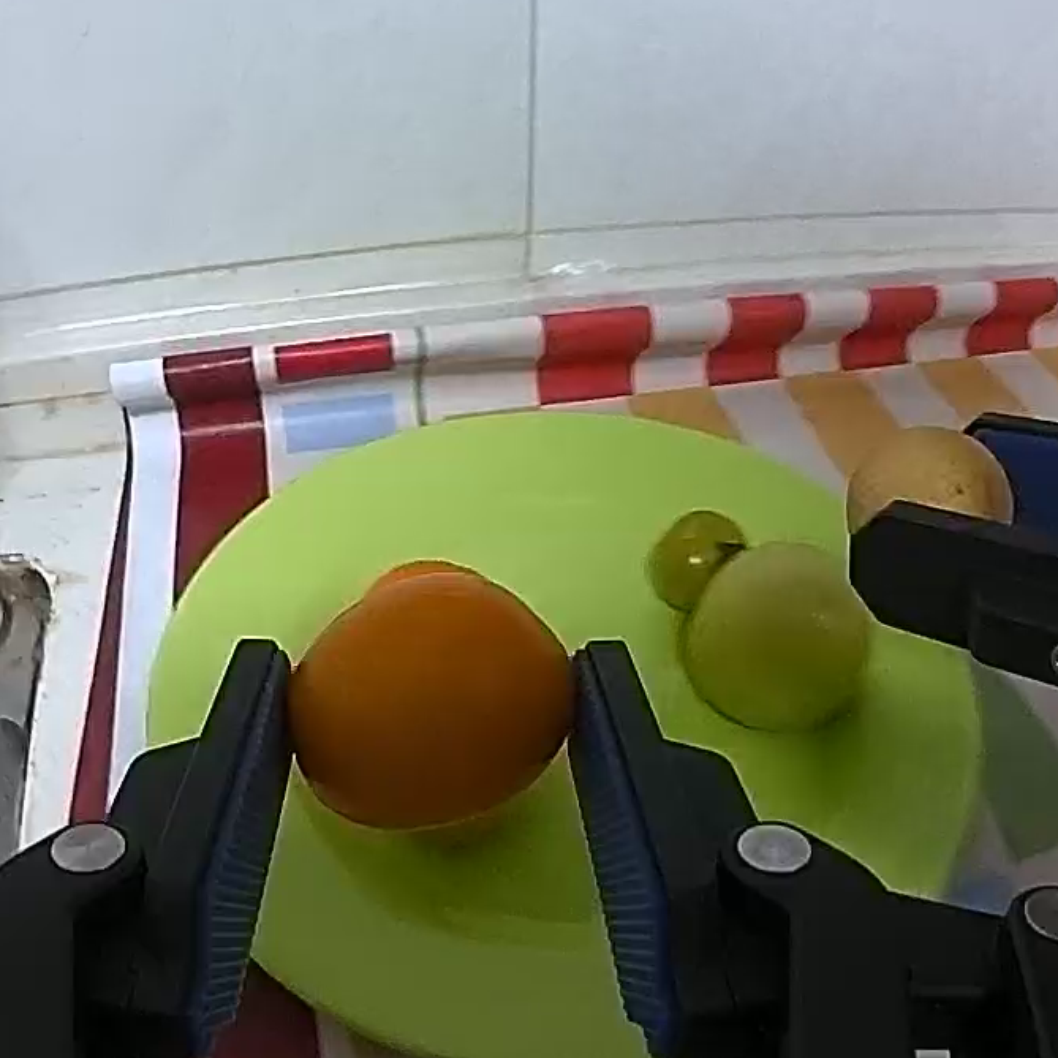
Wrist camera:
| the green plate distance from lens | 186 mm |
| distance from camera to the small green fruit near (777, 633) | 221 mm |
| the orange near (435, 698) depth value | 108 mm |
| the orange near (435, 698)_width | 34 mm |
